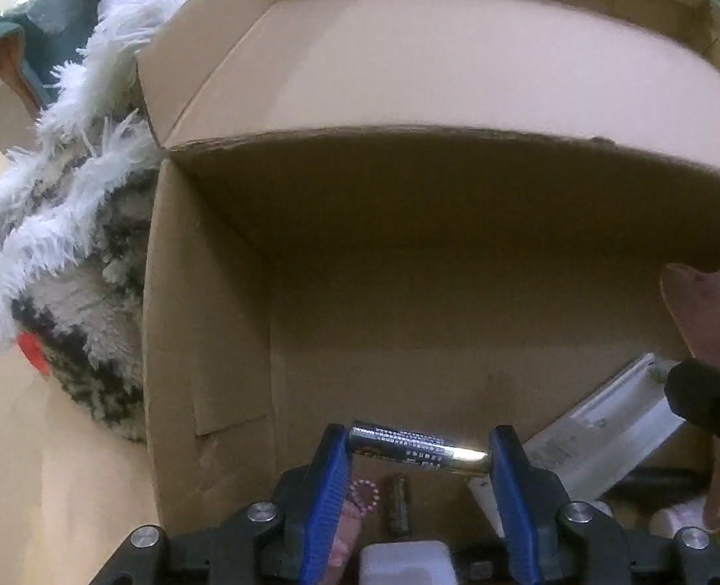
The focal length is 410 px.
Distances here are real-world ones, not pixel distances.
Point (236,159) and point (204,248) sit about 35 millimeters from each other.
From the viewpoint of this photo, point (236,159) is 107 millimeters away.
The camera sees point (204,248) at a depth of 128 millimeters.
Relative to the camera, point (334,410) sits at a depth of 188 millimeters.
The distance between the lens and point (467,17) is 149 millimeters.
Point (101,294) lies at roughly 169 millimeters from the camera.
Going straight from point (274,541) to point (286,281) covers 142 millimeters.
